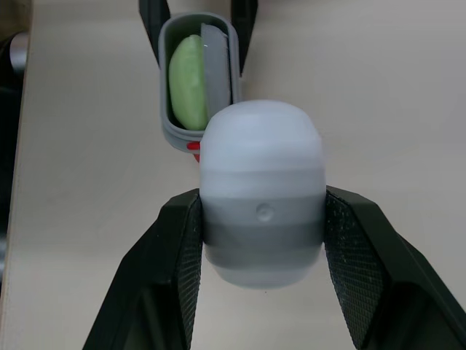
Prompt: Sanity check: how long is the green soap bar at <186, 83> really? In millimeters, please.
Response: 49 millimeters

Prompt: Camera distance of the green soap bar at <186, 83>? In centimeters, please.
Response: 14.7 centimeters

